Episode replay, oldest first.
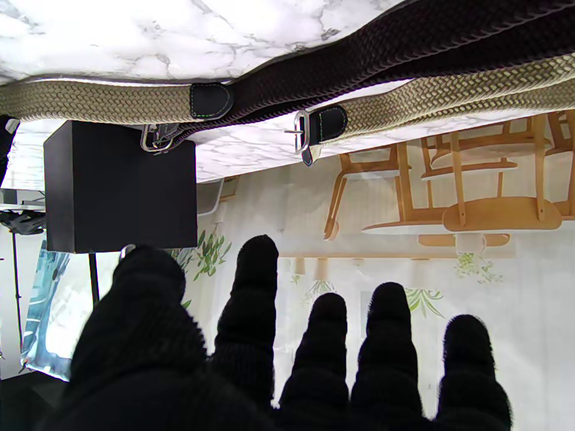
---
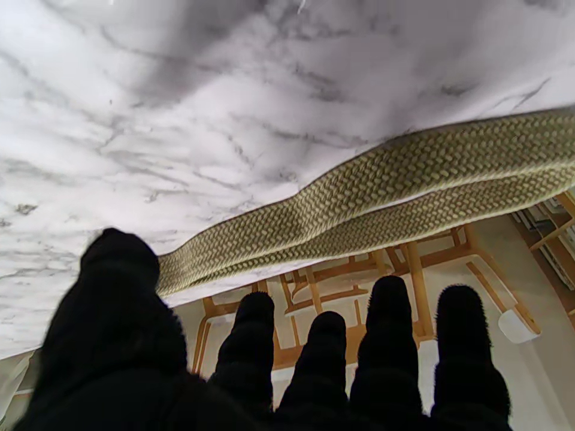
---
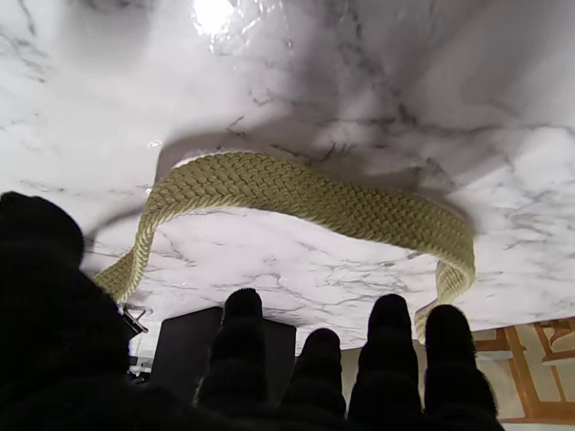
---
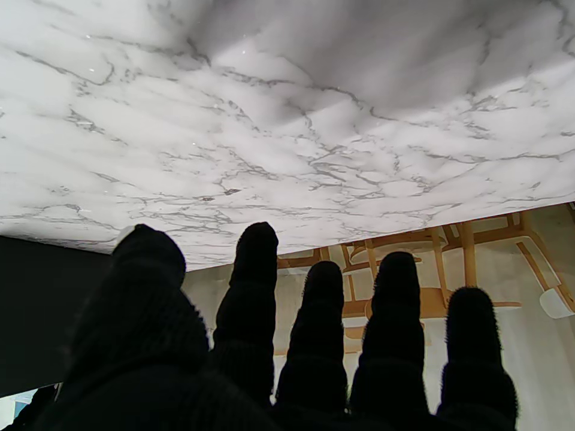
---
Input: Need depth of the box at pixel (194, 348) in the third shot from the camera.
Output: About 39.8cm.
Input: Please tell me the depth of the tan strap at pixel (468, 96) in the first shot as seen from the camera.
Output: About 24.2cm.
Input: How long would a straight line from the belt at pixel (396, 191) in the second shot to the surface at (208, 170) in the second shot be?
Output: About 10.1cm.
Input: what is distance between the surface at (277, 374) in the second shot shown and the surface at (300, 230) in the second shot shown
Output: About 43.0cm.
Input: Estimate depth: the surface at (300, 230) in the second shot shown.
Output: About 21.1cm.
